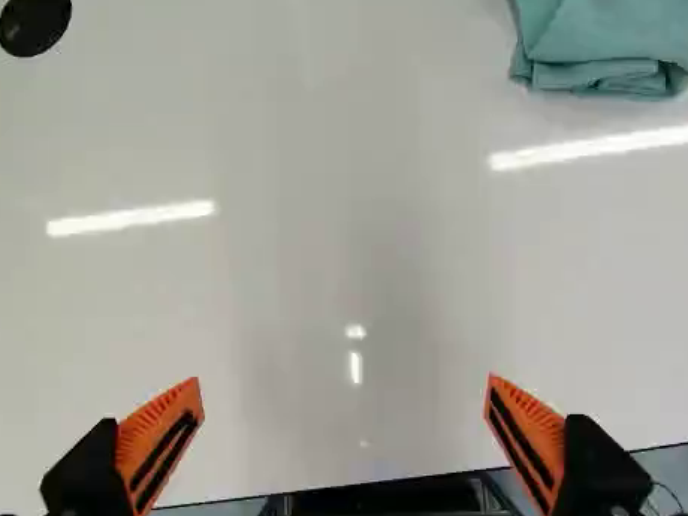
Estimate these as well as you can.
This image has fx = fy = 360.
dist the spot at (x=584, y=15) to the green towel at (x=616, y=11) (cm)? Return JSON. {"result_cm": 2.4}
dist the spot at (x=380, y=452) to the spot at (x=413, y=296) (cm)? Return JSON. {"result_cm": 13.2}
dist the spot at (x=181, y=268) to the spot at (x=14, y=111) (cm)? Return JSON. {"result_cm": 25.2}
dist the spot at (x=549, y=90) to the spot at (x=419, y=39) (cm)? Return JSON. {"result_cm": 12.4}
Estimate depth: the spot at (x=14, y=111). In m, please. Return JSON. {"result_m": 0.375}
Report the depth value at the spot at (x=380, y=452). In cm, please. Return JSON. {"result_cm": 27.6}
